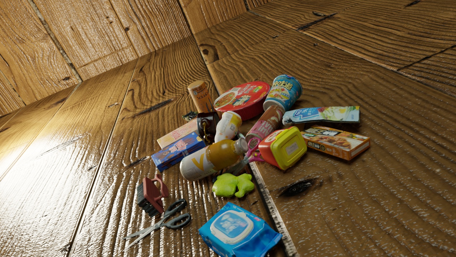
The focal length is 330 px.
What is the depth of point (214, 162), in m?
0.772
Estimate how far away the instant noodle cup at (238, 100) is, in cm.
107.2
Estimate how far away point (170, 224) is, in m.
0.735
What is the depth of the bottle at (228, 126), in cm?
93.5
